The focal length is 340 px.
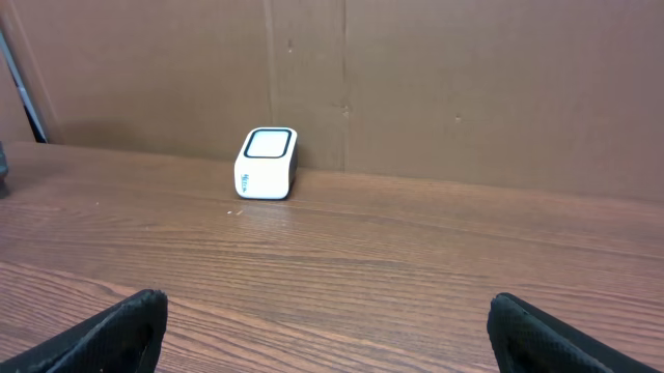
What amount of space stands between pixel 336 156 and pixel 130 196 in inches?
14.52

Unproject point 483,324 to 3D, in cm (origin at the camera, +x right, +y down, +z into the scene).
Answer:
(14.6, 13.1, 31.4)

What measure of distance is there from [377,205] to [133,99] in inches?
23.41

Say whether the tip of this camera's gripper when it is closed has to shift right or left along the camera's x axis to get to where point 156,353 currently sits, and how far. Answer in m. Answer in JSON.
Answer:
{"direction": "left", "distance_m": 0.048}

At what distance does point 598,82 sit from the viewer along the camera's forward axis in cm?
47.2

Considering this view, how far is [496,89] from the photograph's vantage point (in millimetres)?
515

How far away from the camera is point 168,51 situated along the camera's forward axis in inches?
26.05

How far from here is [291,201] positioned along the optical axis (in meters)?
0.544

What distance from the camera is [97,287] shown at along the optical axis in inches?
14.59

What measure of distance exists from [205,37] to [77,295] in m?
0.478

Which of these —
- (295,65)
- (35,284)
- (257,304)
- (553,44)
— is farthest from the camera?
(295,65)

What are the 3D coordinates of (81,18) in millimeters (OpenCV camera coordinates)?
(-515, -348, 693)

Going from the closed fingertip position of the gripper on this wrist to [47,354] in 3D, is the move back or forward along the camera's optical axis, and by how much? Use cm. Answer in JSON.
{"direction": "back", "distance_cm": 3.6}

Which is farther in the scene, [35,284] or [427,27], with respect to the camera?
[427,27]

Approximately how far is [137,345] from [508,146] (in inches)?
22.92

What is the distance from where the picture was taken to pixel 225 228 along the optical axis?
18.62 inches

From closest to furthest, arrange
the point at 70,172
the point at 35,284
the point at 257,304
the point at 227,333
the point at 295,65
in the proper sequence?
1. the point at 227,333
2. the point at 257,304
3. the point at 35,284
4. the point at 295,65
5. the point at 70,172

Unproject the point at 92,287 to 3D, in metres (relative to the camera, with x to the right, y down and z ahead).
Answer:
(-0.263, 0.114, 0.371)

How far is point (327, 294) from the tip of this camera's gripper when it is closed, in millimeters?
271

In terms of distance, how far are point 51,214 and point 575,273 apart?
2.375 ft

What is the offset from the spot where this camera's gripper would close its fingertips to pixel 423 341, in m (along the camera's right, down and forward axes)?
(0.085, 0.105, 0.204)

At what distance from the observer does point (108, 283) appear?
1.232 feet

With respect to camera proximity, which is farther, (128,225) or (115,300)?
(128,225)

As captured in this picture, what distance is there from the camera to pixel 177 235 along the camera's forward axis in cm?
45.9

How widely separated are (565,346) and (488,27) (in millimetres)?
526

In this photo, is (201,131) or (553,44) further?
(201,131)

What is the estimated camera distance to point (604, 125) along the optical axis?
0.493 metres
